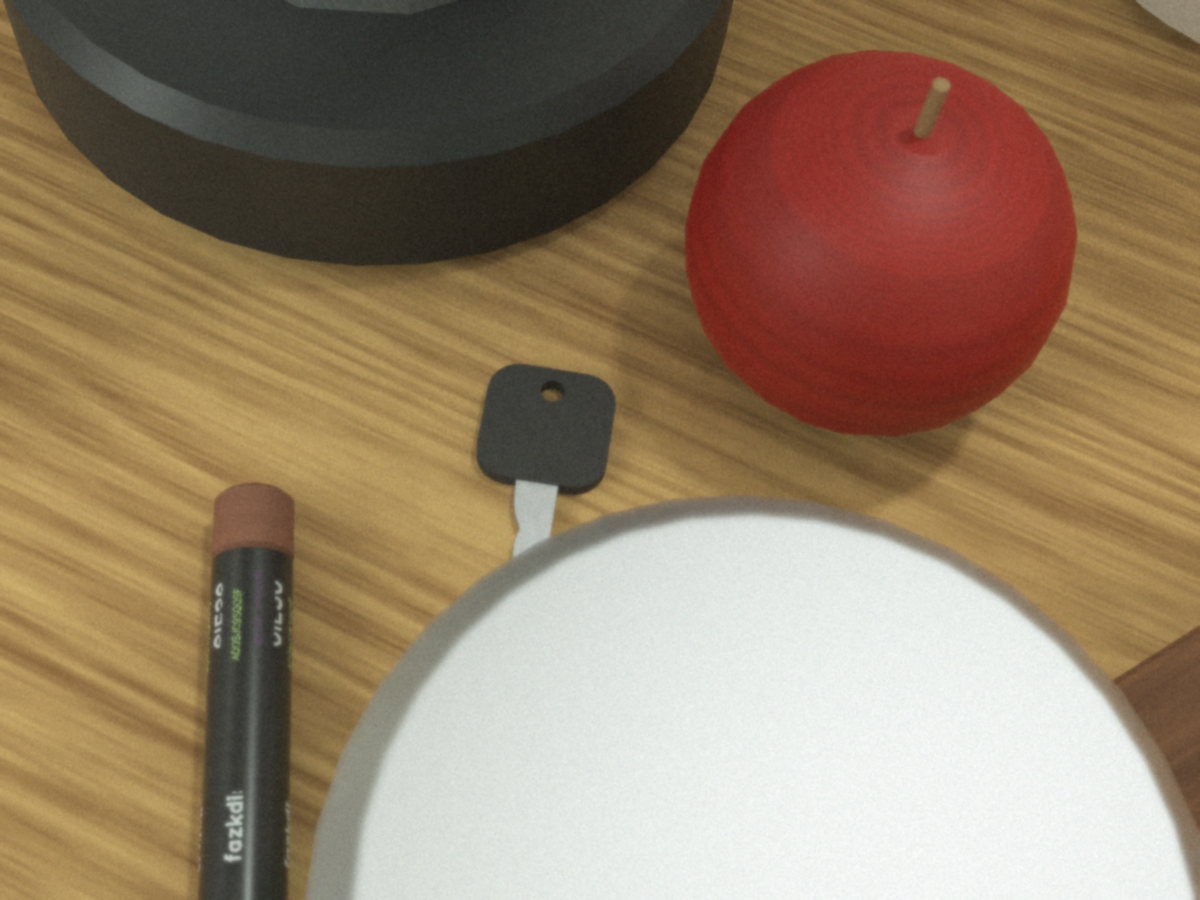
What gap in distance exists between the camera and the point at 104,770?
0.237m

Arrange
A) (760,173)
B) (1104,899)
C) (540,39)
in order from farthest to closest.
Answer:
(540,39) → (760,173) → (1104,899)

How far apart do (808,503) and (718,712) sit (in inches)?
0.93

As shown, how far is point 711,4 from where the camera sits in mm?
275

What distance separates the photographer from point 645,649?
5.31 inches

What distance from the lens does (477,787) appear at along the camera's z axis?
0.128m

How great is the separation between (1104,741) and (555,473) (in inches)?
5.47

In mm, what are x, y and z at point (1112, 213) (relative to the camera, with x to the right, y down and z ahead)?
(95, -44, 302)

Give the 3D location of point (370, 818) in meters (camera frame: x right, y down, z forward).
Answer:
(-0.018, 0.029, 0.126)

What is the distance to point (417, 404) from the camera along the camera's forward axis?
0.270 meters

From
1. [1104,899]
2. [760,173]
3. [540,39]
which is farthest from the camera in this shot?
[540,39]

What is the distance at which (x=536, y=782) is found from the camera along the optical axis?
0.422 ft

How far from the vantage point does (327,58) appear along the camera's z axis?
0.258 meters

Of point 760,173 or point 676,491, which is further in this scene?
point 676,491

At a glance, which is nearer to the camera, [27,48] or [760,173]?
[760,173]

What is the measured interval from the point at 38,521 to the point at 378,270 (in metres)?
0.071

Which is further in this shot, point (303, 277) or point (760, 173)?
point (303, 277)

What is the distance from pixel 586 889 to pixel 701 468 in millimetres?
148

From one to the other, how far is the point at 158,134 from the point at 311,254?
0.032m

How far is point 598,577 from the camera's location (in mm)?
138

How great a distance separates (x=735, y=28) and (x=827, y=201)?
96 millimetres

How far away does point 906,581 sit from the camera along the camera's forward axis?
0.140 metres

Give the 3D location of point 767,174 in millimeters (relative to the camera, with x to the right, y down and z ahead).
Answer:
(24, -40, 237)
